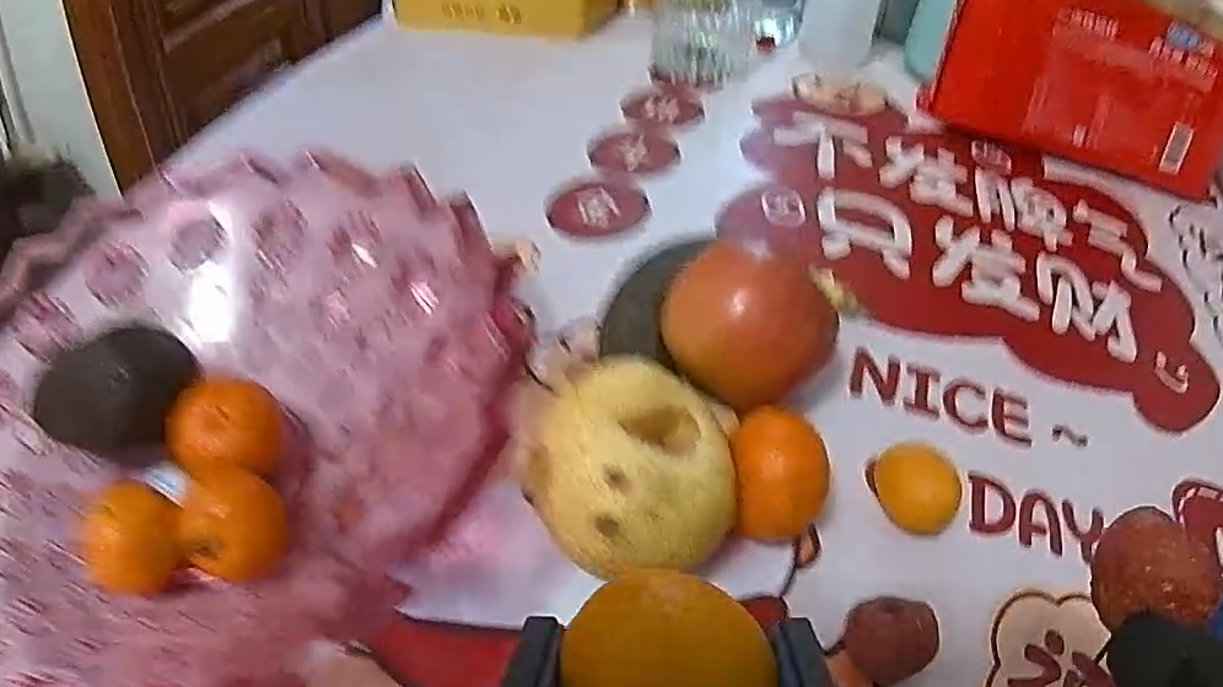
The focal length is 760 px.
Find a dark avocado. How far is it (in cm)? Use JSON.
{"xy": [103, 398], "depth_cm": 23.5}
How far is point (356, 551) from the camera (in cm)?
24.2
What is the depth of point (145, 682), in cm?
18.3
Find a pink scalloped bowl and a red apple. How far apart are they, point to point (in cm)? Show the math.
Pink scalloped bowl: pixel (328, 281), depth ~ 30.2 cm
Red apple: pixel (744, 320), depth ~ 27.8 cm
Offset across the image ~ 17.7 cm
Depth offset = 30.2 - 27.8 = 2.4 cm
Distance = sqrt(offset across the image**2 + depth offset**2) = sqrt(17.7**2 + 2.4**2) = 17.9 cm
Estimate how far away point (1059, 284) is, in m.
0.406
